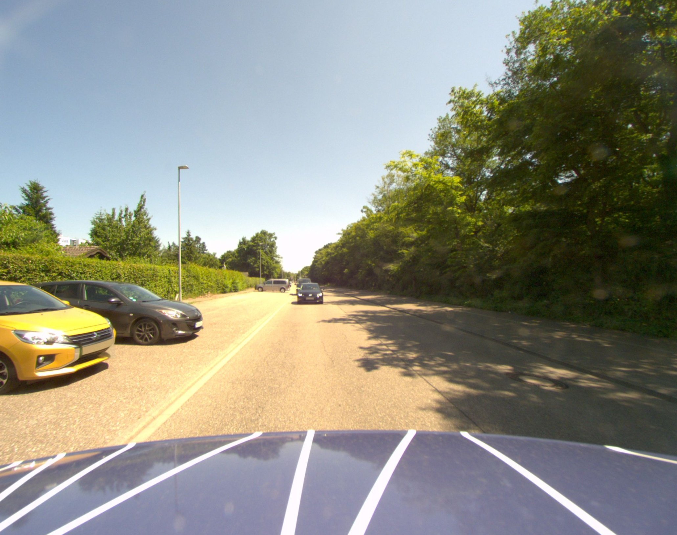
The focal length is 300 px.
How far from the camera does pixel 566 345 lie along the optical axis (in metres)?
8.74

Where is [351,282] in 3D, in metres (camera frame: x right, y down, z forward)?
(2.40, 3.36, 65.17)

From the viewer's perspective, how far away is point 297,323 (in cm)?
1145

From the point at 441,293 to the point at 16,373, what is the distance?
2296cm

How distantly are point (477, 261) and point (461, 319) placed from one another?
8.51 meters

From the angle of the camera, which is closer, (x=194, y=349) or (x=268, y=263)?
(x=194, y=349)

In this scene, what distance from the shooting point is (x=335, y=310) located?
60.4 ft

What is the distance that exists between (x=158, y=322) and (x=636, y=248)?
51.2ft

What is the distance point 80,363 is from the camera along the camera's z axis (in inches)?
160

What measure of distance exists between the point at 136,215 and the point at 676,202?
26093mm

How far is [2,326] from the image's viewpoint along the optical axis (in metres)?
3.76

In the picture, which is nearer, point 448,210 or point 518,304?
point 518,304

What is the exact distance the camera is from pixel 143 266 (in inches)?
638

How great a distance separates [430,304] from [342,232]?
45.1 metres

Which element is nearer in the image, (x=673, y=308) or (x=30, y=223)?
(x=673, y=308)

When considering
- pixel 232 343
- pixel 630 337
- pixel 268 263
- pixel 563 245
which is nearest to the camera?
pixel 232 343

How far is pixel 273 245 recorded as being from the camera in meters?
78.5

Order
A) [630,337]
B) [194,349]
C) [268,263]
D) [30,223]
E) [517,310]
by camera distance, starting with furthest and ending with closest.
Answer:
[268,263], [30,223], [517,310], [630,337], [194,349]

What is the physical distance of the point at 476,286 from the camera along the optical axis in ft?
65.2

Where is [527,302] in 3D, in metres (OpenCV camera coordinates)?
(9.12, 1.77, 15.49)

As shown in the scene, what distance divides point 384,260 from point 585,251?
25.3 meters

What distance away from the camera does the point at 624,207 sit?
11710 mm

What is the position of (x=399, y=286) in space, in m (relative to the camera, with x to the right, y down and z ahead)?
(6.53, 2.15, 33.69)
